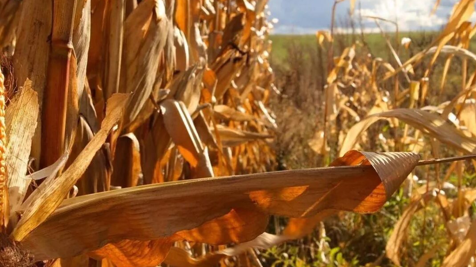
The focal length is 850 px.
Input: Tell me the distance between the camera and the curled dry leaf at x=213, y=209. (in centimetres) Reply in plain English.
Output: The distance from the camera to the curled dry leaf at x=213, y=209 is 77.4 cm.
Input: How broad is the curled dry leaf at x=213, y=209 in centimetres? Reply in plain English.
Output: The true width of the curled dry leaf at x=213, y=209 is 6.0 cm.
